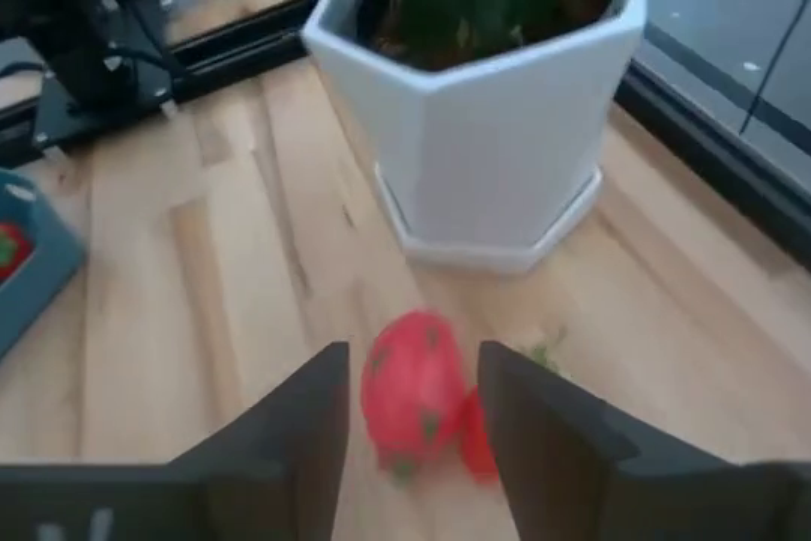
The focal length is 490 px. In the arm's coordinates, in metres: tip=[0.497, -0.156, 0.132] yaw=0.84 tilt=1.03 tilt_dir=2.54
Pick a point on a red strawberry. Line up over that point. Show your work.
Red strawberry: at (412, 394)
Going straight down, the gripper lands at: (465, 499)
Error right in the picture ≈ -0.015 m
Error up in the picture ≈ 0.032 m
Picture right, in the arm's axes = (cos(yaw), sin(yaw)) = (cos(0.84), sin(0.84)) = (0.667, 0.745)
Picture up, in the arm's axes = (-sin(yaw), cos(yaw)) = (-0.745, 0.667)
Move = error right · picture right + error up · picture up = -0.015 · (0.667, 0.745) + 0.032 · (-0.745, 0.667) = (-0.034, 0.010) m
Goal = tip + move = (0.497, -0.156) + (-0.034, 0.010) = (0.463, -0.146) m
Length of the move = √((-0.034)² + 0.010²) = 0.035 m
Already lined up (within 0.02 m)? 0.035 ≥ 0.02, so no
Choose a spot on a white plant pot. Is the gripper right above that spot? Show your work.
White plant pot: at (491, 143)
Going straight down, the gripper lands at: (465, 499)
Error right in the picture ≈ 0.029 m
Error up in the picture ≈ 0.108 m
Picture right, in the arm's axes = (cos(yaw), sin(yaw)) = (cos(0.84), sin(0.84)) = (0.667, 0.745)
Picture up, in the arm's axes = (-sin(yaw), cos(yaw)) = (-0.745, 0.667)
Move = error right · picture right + error up · picture up = 0.029 · (0.667, 0.745) + 0.108 · (-0.745, 0.667) = (-0.061, 0.094) m
Goal = tip + move = (0.497, -0.156) + (-0.061, 0.094) = (0.436, -0.062) m
Length of the move = √((-0.061)² + 0.094²) = 0.112 m
Lined up (within 0.02 m)? 0.112 ≥ 0.02, so no
